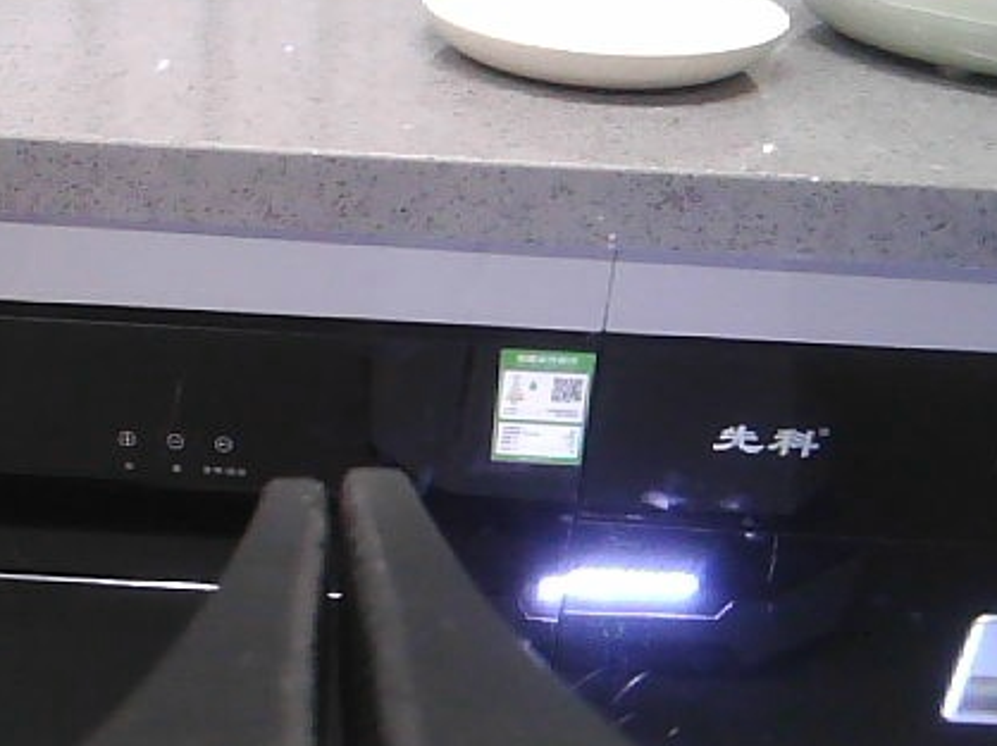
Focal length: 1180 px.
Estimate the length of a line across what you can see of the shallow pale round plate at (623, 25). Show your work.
Physical size ≈ 18.6 cm
Opposite edges: (435, 25), (788, 25)
Size in pixels = 788 − 435 = 353 px
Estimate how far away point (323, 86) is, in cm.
60.0
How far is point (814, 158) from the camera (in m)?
0.526
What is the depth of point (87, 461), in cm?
60.4
